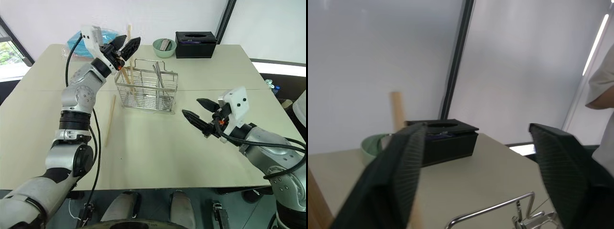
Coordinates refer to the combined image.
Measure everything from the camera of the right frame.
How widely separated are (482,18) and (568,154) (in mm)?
974

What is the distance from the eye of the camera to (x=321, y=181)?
0.36 metres

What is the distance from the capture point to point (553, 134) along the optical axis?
79mm

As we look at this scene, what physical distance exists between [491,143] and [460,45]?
473mm

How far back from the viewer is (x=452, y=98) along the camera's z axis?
39.16 inches

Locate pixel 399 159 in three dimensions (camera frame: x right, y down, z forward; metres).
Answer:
(-0.022, 0.015, 0.067)

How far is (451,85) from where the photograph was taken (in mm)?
924

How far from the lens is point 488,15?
92.1cm

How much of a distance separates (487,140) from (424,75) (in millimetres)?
397

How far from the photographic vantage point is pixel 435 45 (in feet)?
2.70

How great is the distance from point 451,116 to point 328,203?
75.0cm

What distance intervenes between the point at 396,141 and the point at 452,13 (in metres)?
0.88

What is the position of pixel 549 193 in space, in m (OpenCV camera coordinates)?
(0.039, 0.034, 0.082)

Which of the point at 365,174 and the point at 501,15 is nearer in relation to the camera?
the point at 365,174

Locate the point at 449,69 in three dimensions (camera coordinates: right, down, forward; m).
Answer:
(-0.056, -0.225, 0.907)

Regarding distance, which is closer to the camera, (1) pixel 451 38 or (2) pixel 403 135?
(2) pixel 403 135

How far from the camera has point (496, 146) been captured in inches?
29.54

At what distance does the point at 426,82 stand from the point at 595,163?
2.765 ft

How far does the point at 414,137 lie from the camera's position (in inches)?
3.21

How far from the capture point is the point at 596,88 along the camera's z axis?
670 mm
